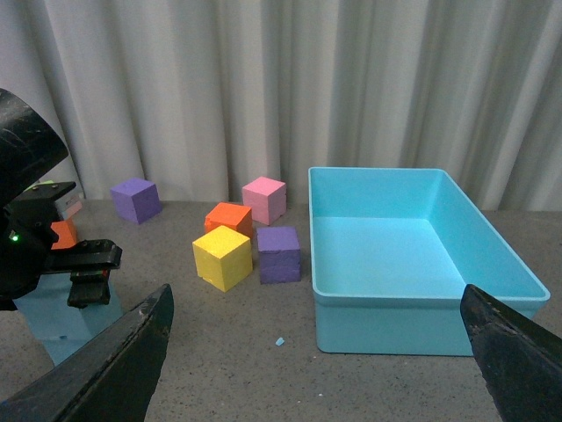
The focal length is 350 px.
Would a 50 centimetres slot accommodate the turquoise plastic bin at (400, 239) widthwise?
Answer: Yes
